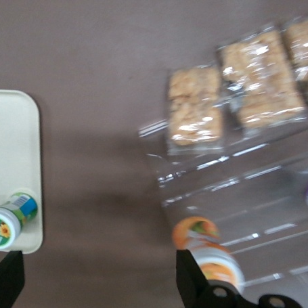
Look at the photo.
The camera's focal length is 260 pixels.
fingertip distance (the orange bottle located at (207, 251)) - 12 cm
